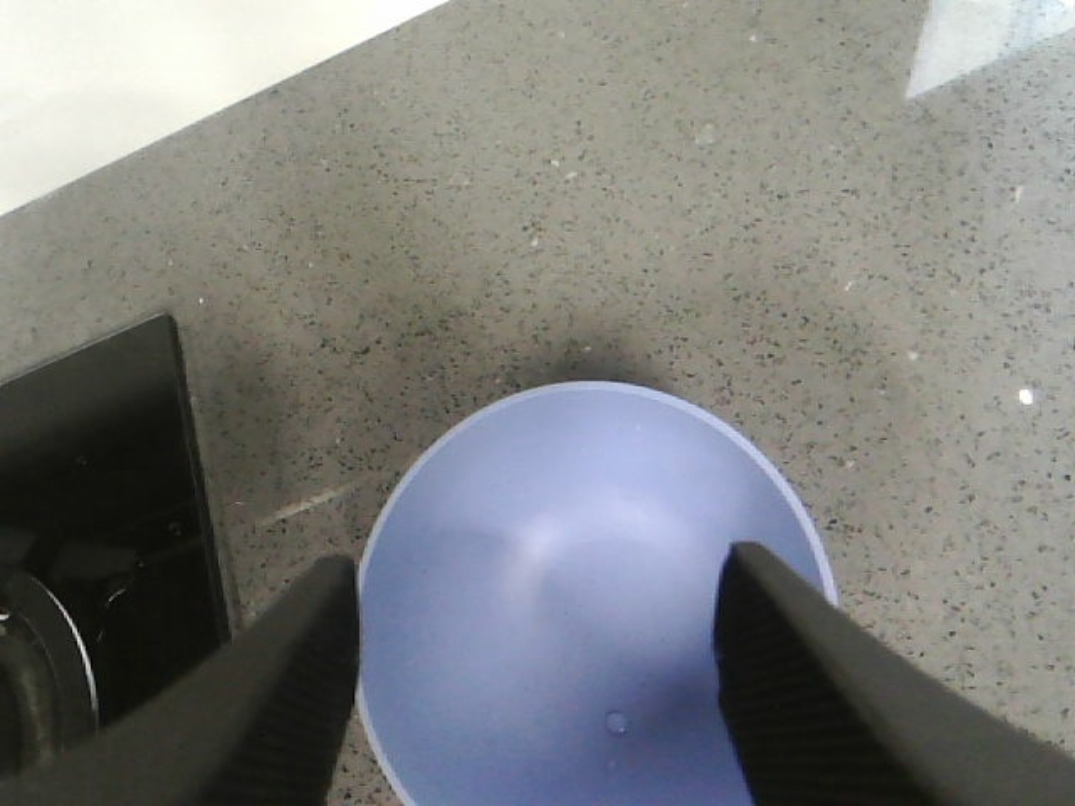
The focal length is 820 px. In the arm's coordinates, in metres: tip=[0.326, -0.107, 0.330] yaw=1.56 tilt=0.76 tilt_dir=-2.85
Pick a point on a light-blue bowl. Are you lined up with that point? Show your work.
Light-blue bowl: pixel (540, 575)
Going straight down, the gripper lands at: (701, 657)
Gap right in the image: about -0.058 m
Gap up in the image: about 0.032 m
Image right, in the arm's axes = (cos(yaw), sin(yaw)) = (cos(1.56), sin(1.56)) = (0.011, 1.000)
Image up, in the arm's axes = (-sin(yaw), cos(yaw)) = (-1.000, 0.011)
Move = gap right * image right + gap up * image up = -0.058 * (0.011, 1.000) + 0.032 * (-1.000, 0.011) = (-0.033, -0.058) m
Goal = tip + move = (0.326, -0.107) + (-0.033, -0.058) = (0.293, -0.165) m
Distance to move = sqrt((-0.033)^2 + (-0.058)^2) = 0.067 m
Lined up (within 0.02 m)? 0.067 >= 0.02, so no
